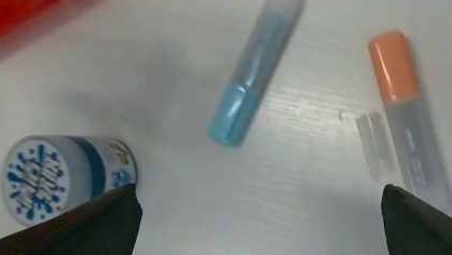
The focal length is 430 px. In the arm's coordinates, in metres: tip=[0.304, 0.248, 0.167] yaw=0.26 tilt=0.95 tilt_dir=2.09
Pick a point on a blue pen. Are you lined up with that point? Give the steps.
Blue pen: at (274, 25)
Where the gripper would land if it went straight down: (341, 177)
Gap right in the picture ~ -0.044 m
Gap up in the picture ~ 0.105 m
Picture right, in the arm's axes = (cos(yaw), sin(yaw)) = (cos(0.26), sin(0.26)) = (0.966, 0.257)
Picture up, in the arm's axes = (-sin(yaw), cos(yaw)) = (-0.257, 0.966)
Move = gap right * picture right + gap up * picture up = -0.044 * (0.966, 0.257) + 0.105 * (-0.257, 0.966) = (-0.069, 0.090) m
New position = tip + move = (0.304, 0.248) + (-0.069, 0.090) = (0.235, 0.338) m
Distance to move = sqrt((-0.069)**2 + 0.090**2) = 0.113 m
Lined up (within 0.02 m)? 0.113 >= 0.02, so no
